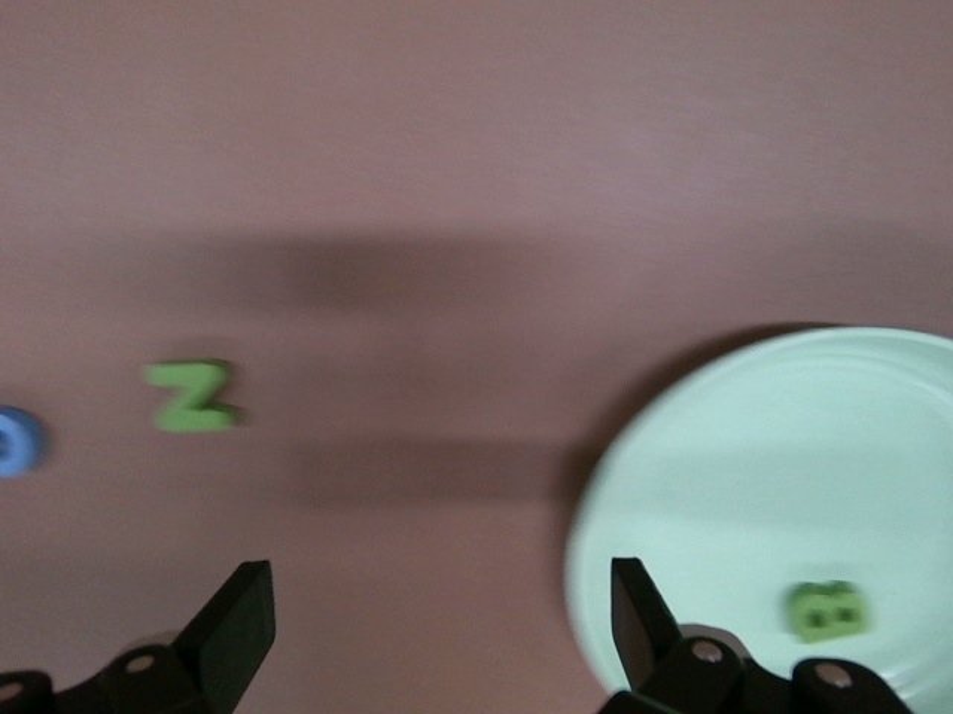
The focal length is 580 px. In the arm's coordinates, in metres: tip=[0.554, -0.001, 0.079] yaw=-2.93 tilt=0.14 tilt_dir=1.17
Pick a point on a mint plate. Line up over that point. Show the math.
Mint plate: at (745, 463)
Where the gripper would land: (468, 453)
Offset right in the image ≈ 0.115 m
Offset up in the image ≈ -0.002 m
Image right, in the arm's axes = (cos(yaw), sin(yaw)) = (cos(-2.93), sin(-2.93)) = (-0.978, -0.210)
Image up, in the arm's axes = (-sin(yaw), cos(yaw)) = (0.210, -0.978)
Move = offset right * image right + offset up * image up = 0.115 * (-0.978, -0.210) + (-0.002) * (0.210, -0.978) = (-0.113, -0.022) m
New position = tip + move = (0.554, -0.001) + (-0.113, -0.022) = (0.441, -0.023) m
Length of the move = sqrt((-0.113)^2 + (-0.022)^2) = 0.115 m
Lined up before the move (within 0.02 m)? 0.115 >= 0.02, so no
